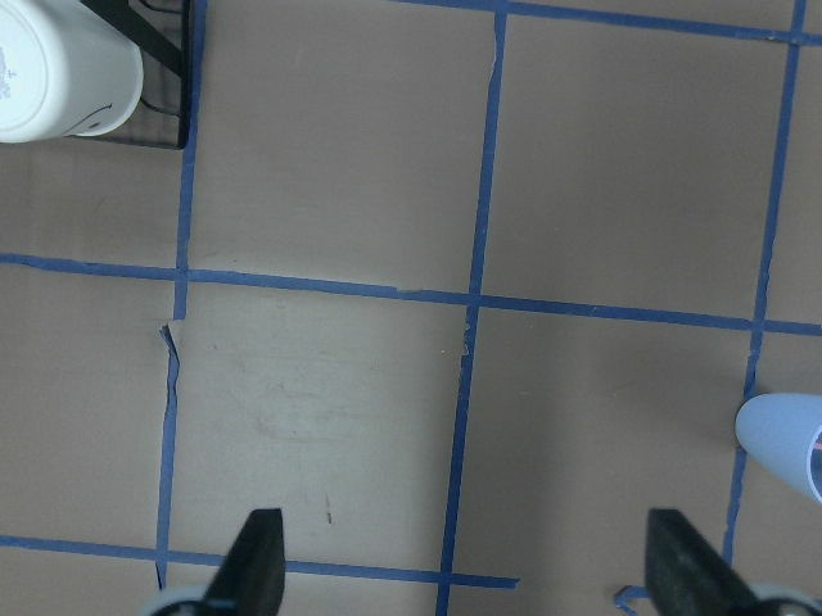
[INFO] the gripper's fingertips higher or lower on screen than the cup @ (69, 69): Lower.
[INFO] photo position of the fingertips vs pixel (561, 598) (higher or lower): Higher.
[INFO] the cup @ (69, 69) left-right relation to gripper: Left.
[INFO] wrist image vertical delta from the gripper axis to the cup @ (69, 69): 17 cm up.
